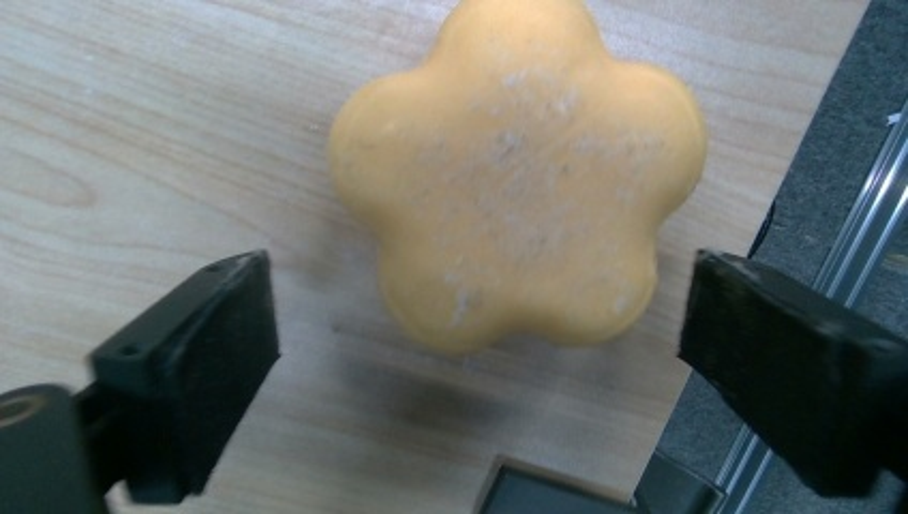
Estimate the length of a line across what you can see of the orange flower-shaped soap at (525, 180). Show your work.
Actual span: about 5.3 cm
Endpoints: (386, 302), (656, 67)
Span in the image = sqrt((656 - 386)^2 + (302 - 67)^2) = 358 px
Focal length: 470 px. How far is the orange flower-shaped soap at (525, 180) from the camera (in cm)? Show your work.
Distance from the camera = focal length * actual span / span in the image = 470 * 5.3 / 358 = 7.0 cm
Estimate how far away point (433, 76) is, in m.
0.067
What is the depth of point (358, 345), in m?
0.115
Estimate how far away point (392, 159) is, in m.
0.067
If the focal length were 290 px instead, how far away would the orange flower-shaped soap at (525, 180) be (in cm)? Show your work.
Distance from the camera = focal length * actual span / span in the image = 290 * 5.3 / 358 = 4.3 cm
